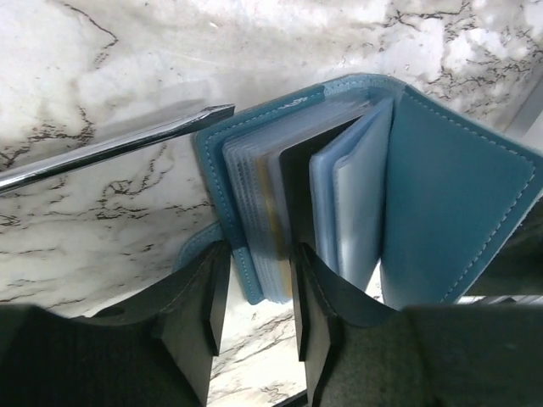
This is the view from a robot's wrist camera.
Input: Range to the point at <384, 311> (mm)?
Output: 73 millimeters
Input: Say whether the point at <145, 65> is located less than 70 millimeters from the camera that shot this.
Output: No
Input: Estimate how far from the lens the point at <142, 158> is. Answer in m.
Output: 0.115 meters
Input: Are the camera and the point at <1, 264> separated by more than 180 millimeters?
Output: No
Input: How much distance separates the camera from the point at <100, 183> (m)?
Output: 0.112 meters
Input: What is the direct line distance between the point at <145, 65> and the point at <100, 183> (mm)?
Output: 42 millimeters
